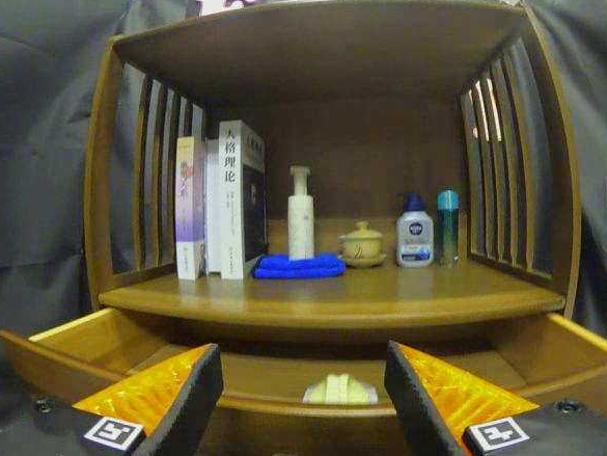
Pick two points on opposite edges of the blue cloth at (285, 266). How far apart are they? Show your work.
Real span ≈ 12.9 cm
Edge pixels: (255, 268), (343, 264)
Apparent span = √((343 - 255)² + (268 - 264)²) = 88 px
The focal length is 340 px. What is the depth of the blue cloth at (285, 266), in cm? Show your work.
Depth = focal length · real span / apparent span = 340 · 12.9 / 88 = 49.8 cm
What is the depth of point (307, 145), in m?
0.652
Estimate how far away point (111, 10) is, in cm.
97.1
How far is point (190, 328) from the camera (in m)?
0.445
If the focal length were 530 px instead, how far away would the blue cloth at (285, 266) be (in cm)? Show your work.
Depth = focal length · real span / apparent span = 530 · 12.9 / 88 = 77.7 cm
